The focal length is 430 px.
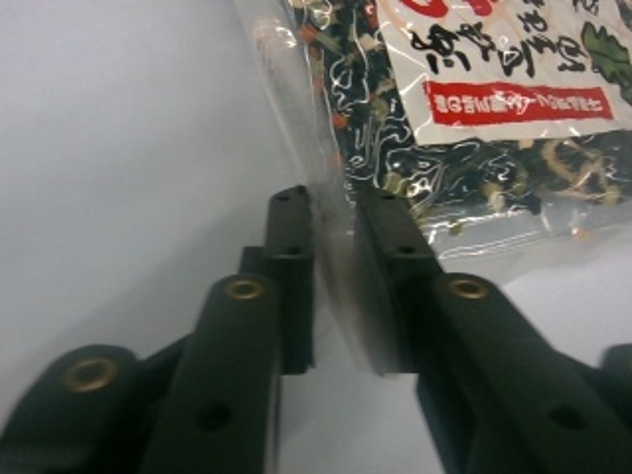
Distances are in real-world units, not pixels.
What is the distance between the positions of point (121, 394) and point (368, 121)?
0.086 m

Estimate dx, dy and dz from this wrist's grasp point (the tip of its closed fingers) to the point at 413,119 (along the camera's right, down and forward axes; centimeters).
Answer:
(2.6, -2.9, 1.4)

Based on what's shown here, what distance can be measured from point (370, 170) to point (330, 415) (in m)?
0.059

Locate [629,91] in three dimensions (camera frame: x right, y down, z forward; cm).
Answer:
(11.7, -5.4, 16.2)

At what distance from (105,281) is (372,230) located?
0.060 metres

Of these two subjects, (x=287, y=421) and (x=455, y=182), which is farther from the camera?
(x=455, y=182)

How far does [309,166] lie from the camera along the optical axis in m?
0.106

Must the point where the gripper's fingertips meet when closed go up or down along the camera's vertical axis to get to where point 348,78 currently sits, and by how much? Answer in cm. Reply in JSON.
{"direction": "up", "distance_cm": 3.9}

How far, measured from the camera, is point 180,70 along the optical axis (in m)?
0.121

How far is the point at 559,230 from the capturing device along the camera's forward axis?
0.132 metres

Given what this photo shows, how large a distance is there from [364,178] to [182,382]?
6.6cm

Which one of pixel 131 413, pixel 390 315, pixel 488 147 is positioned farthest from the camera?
pixel 488 147

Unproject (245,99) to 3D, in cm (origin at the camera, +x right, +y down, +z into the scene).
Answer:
(-2.0, -4.0, 12.4)

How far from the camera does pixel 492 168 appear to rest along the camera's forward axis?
127mm

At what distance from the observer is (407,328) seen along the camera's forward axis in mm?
80

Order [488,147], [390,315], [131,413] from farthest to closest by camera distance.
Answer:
[488,147], [390,315], [131,413]

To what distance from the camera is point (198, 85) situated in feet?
0.397

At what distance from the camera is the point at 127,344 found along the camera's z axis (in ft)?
0.299

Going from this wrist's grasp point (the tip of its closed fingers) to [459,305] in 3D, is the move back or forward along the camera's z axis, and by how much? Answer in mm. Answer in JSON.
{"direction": "back", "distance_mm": 38}

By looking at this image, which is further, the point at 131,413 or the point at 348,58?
the point at 348,58

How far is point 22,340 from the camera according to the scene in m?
0.085

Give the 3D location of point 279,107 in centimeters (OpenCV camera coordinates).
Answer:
(-1.0, -3.6, 11.8)

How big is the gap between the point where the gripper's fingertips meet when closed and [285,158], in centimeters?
2.1

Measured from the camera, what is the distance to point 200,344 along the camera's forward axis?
0.200 ft

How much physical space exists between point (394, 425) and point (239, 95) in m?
0.098

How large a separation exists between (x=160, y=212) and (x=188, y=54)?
2.02 inches
